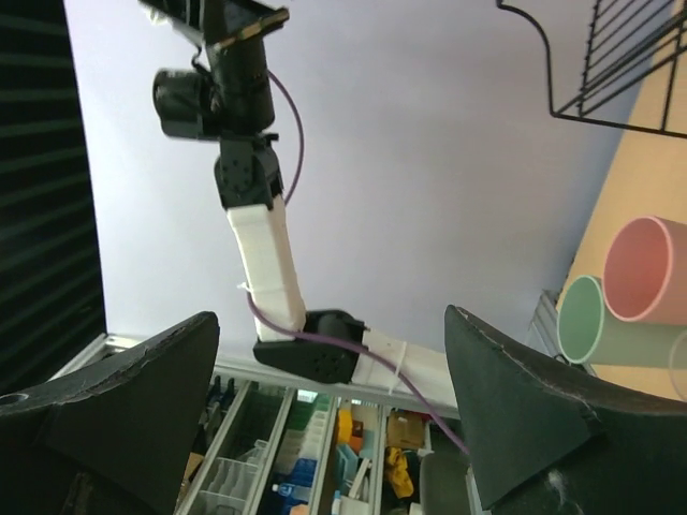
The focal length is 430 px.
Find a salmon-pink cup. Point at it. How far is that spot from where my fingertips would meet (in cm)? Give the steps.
Where the fingertips would meet: pixel (330, 315), depth ≈ 14.9 cm
Salmon-pink cup: pixel (645, 270), depth ≈ 36.3 cm
Forward = object depth − fingertip depth = 36.3 − 14.9 = 21.4 cm
Right of the fingertips ≈ 26.5 cm
Down from the fingertips ≈ -1.0 cm
Total distance = √(forward² + right² + down²) = √(21.4² + 26.5² + (-1.0)²) = 34.1 cm
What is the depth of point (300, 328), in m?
0.535
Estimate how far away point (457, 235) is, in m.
0.770
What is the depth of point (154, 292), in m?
0.926
